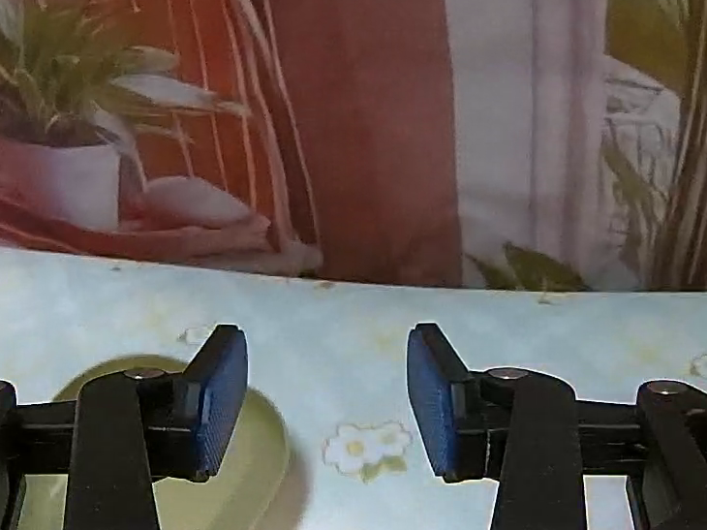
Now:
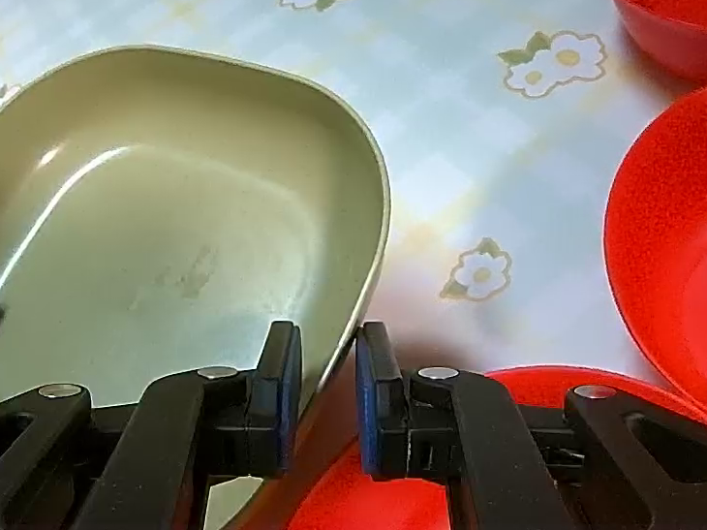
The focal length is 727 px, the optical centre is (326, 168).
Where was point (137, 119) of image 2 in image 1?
out of view
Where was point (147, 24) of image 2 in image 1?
hidden
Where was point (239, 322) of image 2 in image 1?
out of view
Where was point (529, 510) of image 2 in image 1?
on the gripper
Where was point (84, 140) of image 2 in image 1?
out of view
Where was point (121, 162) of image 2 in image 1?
out of view
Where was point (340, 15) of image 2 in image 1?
[385, 490]
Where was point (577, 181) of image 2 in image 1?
out of view
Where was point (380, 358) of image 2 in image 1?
on the gripper
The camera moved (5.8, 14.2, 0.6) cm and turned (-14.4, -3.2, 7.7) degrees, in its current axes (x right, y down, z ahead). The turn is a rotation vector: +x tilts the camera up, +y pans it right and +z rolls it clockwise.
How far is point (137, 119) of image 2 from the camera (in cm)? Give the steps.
In image 1: out of view, so can't triangulate
Depth by eye ≈ 21.1 cm
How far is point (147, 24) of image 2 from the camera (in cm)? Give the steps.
In image 1: hidden, so can't triangulate
Depth by eye ≈ 40.7 cm
